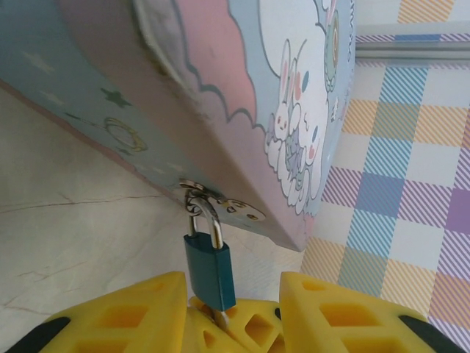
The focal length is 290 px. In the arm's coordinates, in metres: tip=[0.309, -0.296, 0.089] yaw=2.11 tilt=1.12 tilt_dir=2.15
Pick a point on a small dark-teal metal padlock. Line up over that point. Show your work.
Small dark-teal metal padlock: at (209, 268)
Going straight down, the gripper lands at: (83, 233)
Offset right in the picture ≈ 0.007 m
Offset up in the picture ≈ -0.003 m
Picture right, in the arm's axes = (cos(yaw), sin(yaw)) = (cos(2.11), sin(2.11)) = (-0.513, 0.858)
Picture up, in the arm's axes = (-sin(yaw), cos(yaw)) = (-0.858, -0.513)
Move = offset right * picture right + offset up * picture up = 0.007 * (-0.513, 0.858) + (-0.003) * (-0.858, -0.513) = (-0.001, 0.008) m
Goal = tip + move = (0.309, -0.296) + (-0.001, 0.008) = (0.308, -0.288) m
Distance to move = sqrt((-0.001)^2 + 0.008^2) = 0.008 m
Lined up before the move (within 0.02 m)? 0.008 < 0.02, so yes
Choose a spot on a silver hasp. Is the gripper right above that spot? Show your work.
Silver hasp: at (220, 201)
Going straight down, the gripper lands at: (83, 233)
Offset right in the picture ≈ 0.025 m
Offset up in the picture ≈ 0.016 m
Picture right, in the arm's axes = (cos(yaw), sin(yaw)) = (cos(2.11), sin(2.11)) = (-0.513, 0.858)
Picture up, in the arm's axes = (-sin(yaw), cos(yaw)) = (-0.858, -0.513)
Move = offset right * picture right + offset up * picture up = 0.025 * (-0.513, 0.858) + 0.016 * (-0.858, -0.513) = (-0.027, 0.013) m
Goal = tip + move = (0.309, -0.296) + (-0.027, 0.013) = (0.282, -0.283) m
Distance to move = sqrt((-0.027)^2 + 0.013^2) = 0.030 m
Lined up (within 0.02 m)? 0.030 >= 0.02, so no
